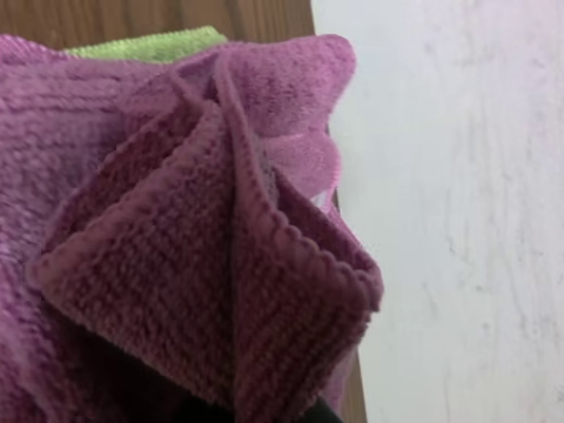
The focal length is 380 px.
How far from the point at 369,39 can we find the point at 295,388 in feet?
0.828

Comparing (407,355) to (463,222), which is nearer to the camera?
(463,222)

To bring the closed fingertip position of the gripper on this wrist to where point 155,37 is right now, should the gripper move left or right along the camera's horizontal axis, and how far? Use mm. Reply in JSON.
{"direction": "left", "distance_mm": 44}

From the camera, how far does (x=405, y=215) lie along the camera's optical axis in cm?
28.4

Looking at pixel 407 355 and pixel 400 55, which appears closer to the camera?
pixel 400 55

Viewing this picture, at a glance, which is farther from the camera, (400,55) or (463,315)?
(463,315)

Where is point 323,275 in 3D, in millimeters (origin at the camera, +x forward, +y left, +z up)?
(67, -7, -11)

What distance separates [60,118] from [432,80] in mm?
228

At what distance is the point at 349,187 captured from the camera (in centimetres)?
29.7

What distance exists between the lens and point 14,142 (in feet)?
0.293

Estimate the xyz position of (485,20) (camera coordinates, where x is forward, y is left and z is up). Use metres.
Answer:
(0.232, -0.118, 0.112)

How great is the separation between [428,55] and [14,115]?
0.238m

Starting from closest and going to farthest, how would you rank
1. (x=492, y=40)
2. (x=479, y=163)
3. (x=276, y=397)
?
1. (x=276, y=397)
2. (x=492, y=40)
3. (x=479, y=163)

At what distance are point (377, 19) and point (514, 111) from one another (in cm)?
10.2

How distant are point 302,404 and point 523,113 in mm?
242

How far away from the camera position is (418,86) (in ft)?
0.843

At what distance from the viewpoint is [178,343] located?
7.5 centimetres

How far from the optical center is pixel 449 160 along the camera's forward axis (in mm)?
261

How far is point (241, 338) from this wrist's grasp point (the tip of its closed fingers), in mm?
22

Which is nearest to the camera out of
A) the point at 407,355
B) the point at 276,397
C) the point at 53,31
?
the point at 276,397

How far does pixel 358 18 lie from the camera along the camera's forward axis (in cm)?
26.2

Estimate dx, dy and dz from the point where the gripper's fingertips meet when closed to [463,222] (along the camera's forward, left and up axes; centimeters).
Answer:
(17.3, -13.1, 2.6)

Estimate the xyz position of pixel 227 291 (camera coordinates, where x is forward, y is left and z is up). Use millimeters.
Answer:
(79, 12, -17)

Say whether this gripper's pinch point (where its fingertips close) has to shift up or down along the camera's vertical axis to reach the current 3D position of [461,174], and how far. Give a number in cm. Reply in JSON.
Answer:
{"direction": "up", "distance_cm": 5.8}

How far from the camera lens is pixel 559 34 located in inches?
8.67

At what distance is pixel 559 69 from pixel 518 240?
0.103m

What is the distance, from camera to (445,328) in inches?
11.56
